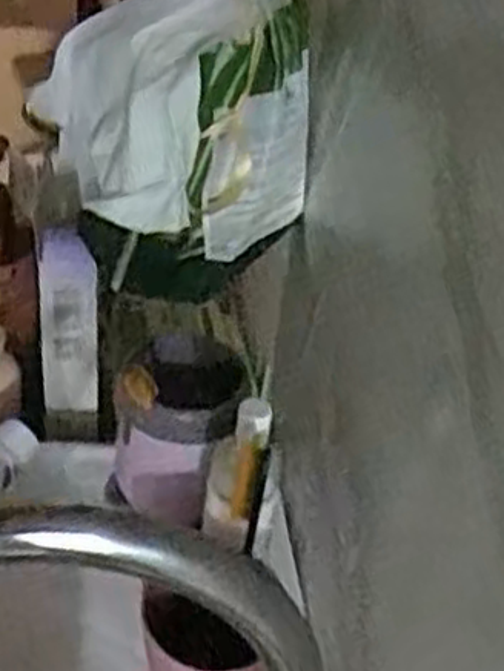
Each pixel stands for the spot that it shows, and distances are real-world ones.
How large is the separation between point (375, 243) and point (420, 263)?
0.04 meters

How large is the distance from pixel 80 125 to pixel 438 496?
0.985 feet

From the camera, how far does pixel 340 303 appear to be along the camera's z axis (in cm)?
74.0

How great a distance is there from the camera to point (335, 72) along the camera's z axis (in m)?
0.66

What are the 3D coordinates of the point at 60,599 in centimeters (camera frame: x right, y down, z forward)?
(-11.7, 15.9, 64.4)

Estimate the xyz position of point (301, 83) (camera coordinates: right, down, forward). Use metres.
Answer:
(0.031, -0.157, 0.640)

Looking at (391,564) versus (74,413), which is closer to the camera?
(391,564)

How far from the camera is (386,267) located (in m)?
0.73

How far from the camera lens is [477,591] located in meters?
0.55

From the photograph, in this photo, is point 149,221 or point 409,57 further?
point 409,57

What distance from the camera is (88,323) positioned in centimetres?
79.9

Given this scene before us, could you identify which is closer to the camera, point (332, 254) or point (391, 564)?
point (391, 564)

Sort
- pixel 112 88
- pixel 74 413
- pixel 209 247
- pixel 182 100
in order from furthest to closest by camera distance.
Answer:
pixel 74 413 > pixel 209 247 > pixel 112 88 > pixel 182 100

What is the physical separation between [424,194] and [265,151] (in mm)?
128

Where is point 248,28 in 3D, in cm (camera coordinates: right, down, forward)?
(-0.2, -17.7, 58.9)

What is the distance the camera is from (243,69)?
61.1 cm

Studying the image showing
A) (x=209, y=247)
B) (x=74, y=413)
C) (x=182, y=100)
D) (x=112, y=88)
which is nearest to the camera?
(x=182, y=100)

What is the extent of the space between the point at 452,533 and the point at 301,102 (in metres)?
0.27

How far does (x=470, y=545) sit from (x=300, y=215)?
0.811ft

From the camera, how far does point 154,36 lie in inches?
21.65

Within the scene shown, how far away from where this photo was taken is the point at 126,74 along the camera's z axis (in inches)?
22.69

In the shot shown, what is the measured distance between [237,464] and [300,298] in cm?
18.4

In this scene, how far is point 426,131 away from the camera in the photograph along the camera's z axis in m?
0.67
